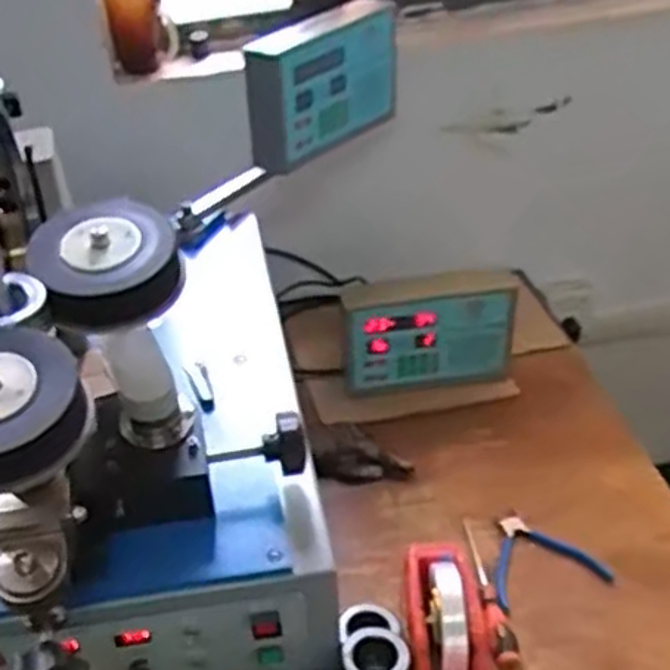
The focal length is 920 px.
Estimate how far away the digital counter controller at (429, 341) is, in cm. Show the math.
Edge pixels: (345, 350), (512, 332)
Physical span parallel to the image plane ≈ 23.2 cm
Span in the image = √((512 − 345)² + (350 − 332)²) = 168 px
Distance = focal length × physical span / span in the image = 920 × 23.2 / 168 = 127.0 cm
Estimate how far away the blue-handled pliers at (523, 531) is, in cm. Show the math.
Edge pixels: (491, 574), (614, 575)
Physical span parallel to the image plane ≈ 14.3 cm
Span in the image = √((614 − 491)² + (575 − 574)²) = 123 px
Distance = focal length × physical span / span in the image = 920 × 14.3 / 123 = 107.0 cm
